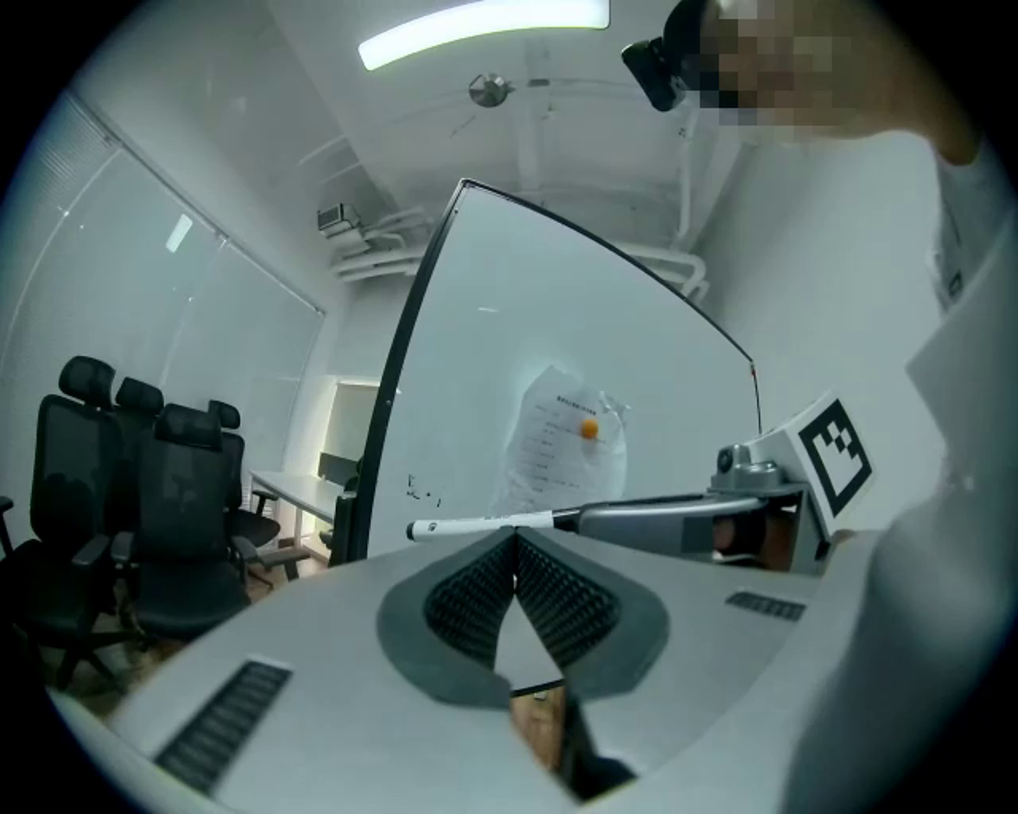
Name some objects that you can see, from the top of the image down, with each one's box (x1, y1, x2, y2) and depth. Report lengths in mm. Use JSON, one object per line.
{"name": "whiteboard", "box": [355, 181, 760, 556], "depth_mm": 347}
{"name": "white paper sheet", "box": [493, 366, 627, 514], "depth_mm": 326}
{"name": "white table", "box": [251, 471, 347, 558], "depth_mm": 1398}

